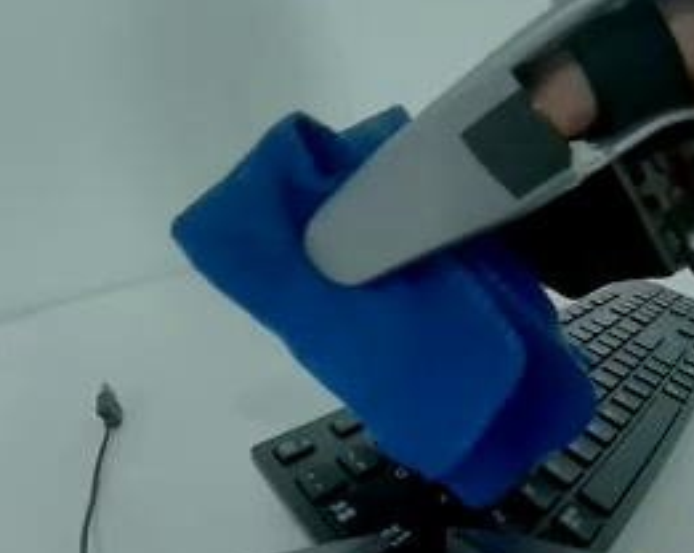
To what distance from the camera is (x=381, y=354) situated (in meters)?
0.132

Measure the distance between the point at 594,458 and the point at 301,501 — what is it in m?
0.129

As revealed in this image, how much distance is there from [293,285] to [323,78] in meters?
0.441

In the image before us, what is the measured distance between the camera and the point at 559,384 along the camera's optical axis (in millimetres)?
122

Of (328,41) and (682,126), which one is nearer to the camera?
(682,126)

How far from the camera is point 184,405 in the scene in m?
0.236

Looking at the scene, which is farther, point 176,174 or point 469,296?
point 176,174

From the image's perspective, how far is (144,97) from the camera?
395mm

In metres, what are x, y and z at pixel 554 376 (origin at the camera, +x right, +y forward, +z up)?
(0.070, 0.122, -0.033)

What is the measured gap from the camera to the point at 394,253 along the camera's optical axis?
0.381 feet

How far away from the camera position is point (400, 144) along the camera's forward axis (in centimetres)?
10.6

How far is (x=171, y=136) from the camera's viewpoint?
0.421 meters

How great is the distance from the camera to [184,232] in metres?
0.138

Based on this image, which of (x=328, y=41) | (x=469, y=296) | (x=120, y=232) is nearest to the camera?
(x=469, y=296)

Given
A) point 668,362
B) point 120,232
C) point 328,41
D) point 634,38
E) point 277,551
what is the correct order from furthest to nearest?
point 328,41 > point 120,232 > point 668,362 > point 277,551 > point 634,38

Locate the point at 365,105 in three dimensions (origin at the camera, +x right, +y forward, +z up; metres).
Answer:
(0.021, 0.538, 0.234)

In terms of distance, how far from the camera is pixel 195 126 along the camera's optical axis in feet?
1.416

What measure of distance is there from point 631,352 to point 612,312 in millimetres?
69

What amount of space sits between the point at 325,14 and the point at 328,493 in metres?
0.526

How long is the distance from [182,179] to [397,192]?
391mm

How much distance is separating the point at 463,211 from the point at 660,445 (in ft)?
0.537

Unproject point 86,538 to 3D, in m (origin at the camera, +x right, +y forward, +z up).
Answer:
(-0.120, 0.144, -0.109)

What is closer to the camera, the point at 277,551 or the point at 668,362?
the point at 277,551
